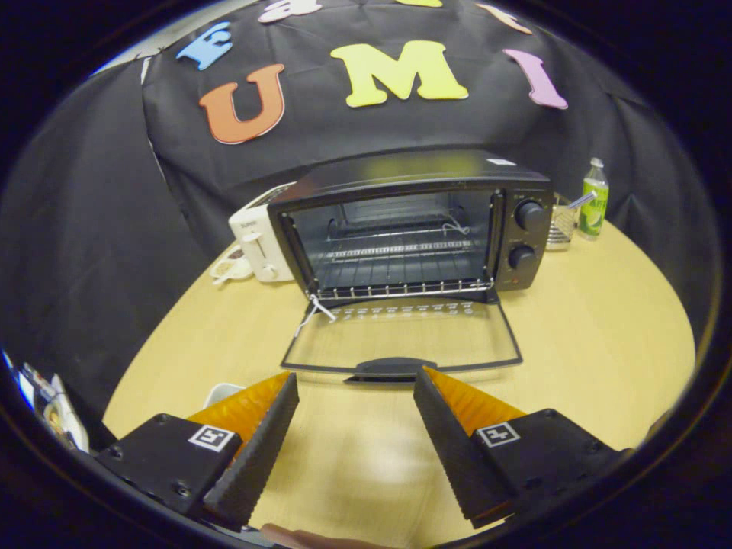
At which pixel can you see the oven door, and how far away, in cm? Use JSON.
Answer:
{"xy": [401, 337], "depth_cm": 29.8}

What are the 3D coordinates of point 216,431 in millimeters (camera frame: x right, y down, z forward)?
(-54, 65, 60)

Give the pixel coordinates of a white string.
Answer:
[325, 310]

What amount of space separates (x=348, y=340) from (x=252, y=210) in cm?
28.0

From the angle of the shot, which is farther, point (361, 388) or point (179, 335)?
point (179, 335)

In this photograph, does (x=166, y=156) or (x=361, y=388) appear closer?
(x=361, y=388)

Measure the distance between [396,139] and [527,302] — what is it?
0.553m

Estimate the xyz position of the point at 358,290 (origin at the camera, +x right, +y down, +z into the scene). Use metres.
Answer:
(-0.010, 0.025, 0.348)

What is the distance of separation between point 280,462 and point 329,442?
0.201 feet

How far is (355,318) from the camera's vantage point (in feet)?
1.101

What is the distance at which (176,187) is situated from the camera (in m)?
0.648

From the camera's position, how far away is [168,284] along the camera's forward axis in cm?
68.4

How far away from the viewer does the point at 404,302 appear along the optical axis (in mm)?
348

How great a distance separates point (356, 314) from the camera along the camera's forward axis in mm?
343

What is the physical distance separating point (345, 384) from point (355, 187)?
0.245 metres

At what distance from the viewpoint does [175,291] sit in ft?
2.347

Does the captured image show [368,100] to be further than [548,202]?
Yes

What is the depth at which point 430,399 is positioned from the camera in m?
0.110

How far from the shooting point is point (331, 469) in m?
0.167
